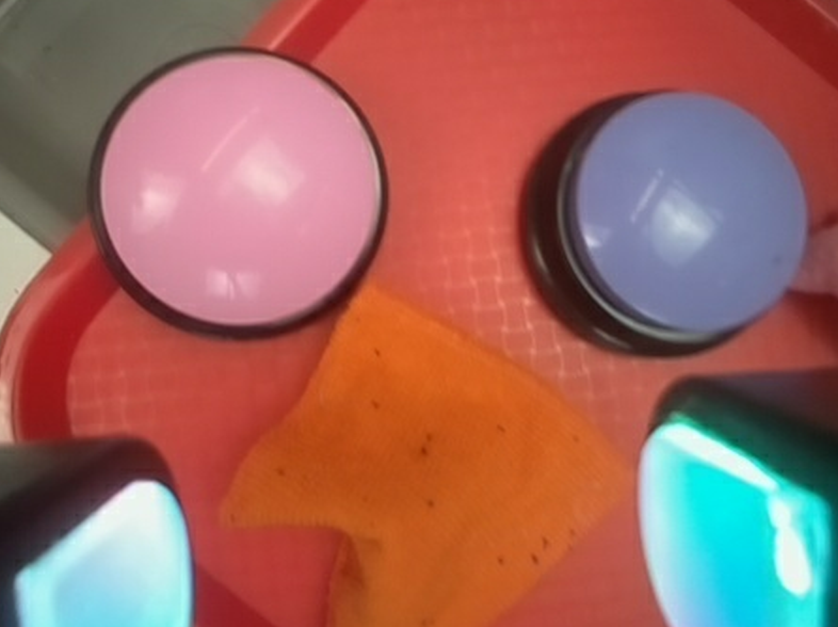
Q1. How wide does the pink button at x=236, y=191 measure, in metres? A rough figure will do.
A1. Probably around 0.08 metres.

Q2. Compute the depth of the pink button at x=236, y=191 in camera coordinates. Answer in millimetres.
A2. I'd estimate 162 millimetres.

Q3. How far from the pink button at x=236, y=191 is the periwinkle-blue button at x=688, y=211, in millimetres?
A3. About 125 millimetres apart.

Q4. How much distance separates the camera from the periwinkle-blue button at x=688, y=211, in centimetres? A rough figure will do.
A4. I'd say 18 centimetres.

